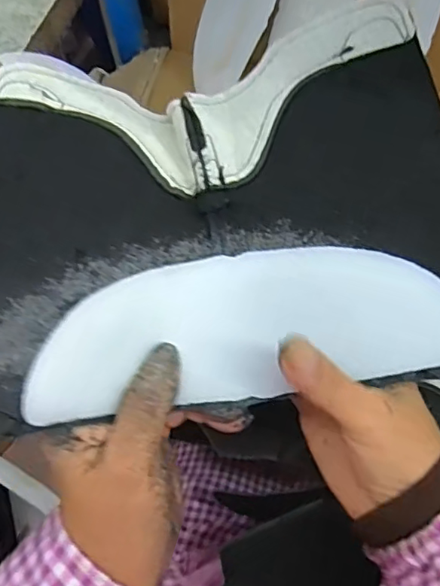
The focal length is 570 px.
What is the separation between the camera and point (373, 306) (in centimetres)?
27.7

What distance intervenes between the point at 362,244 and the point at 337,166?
45 millimetres

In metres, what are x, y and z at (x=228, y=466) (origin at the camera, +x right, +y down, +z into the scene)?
(0.009, 0.169, 0.565)

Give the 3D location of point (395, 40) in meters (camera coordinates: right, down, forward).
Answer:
(0.093, -0.134, 0.290)

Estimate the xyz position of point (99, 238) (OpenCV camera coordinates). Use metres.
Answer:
(-0.061, -0.028, 0.284)

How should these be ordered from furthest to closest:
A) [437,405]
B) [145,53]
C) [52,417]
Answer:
1. [145,53]
2. [437,405]
3. [52,417]

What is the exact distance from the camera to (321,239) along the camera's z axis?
289 millimetres

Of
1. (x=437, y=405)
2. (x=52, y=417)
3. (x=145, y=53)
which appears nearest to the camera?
(x=52, y=417)

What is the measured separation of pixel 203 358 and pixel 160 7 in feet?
1.554

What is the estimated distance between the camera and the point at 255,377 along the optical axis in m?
0.290

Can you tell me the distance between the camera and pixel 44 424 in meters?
0.251

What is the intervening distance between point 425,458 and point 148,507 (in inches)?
4.98

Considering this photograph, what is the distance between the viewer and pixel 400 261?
275mm

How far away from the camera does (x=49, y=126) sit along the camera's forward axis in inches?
12.00

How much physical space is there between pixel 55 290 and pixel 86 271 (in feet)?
0.056

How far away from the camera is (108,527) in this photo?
10.13 inches

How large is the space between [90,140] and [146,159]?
1.28 inches

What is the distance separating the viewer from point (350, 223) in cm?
28.7

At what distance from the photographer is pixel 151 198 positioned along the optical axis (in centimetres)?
30.1

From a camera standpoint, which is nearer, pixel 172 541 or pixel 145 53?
pixel 172 541

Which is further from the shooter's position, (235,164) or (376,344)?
(235,164)

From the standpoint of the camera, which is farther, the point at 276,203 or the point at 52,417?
the point at 276,203

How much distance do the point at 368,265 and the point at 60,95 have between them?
0.639ft
